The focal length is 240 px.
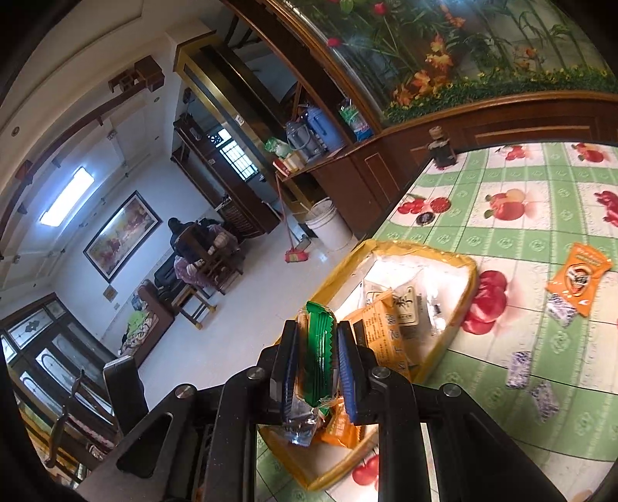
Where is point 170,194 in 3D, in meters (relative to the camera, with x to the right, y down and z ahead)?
(-3.055, -1.516, 4.203)

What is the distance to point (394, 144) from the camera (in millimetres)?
1223

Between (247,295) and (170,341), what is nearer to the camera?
(247,295)

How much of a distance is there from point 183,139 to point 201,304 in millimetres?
2645

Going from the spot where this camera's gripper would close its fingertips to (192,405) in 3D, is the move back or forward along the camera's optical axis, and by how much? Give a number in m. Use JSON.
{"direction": "back", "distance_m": 0.073}

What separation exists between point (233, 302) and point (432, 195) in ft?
8.698

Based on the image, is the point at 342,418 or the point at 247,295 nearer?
the point at 342,418

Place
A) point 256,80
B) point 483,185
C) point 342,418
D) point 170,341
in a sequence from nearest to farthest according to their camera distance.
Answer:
point 342,418
point 483,185
point 256,80
point 170,341

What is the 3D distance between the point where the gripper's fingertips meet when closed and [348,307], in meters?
0.223

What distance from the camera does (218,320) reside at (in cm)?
259.9

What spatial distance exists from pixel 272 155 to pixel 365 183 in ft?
3.237

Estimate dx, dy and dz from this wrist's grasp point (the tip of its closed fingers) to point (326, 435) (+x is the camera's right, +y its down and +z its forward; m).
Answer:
(0.010, 0.132, 0.065)

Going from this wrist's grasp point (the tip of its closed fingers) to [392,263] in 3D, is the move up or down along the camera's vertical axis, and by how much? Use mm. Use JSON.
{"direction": "up", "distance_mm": 41}

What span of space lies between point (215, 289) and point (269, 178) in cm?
177.3

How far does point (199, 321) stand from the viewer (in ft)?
9.742

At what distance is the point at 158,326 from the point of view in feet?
11.821

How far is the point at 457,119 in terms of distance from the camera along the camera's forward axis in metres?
0.847

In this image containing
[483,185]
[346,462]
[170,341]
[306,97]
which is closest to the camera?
[346,462]

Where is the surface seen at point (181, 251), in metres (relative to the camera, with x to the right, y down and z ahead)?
(-1.775, -0.197, 2.796)

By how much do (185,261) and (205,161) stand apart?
5.381 ft

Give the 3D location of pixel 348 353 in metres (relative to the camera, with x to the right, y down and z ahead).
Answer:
(0.013, 0.034, 0.089)

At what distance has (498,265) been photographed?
0.230 metres

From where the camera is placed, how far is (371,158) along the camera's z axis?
1.342 m

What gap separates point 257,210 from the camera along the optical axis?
3.812 meters

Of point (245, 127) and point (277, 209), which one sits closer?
point (245, 127)

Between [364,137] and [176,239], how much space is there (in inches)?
100.16

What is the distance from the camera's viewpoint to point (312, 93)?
49.43 inches
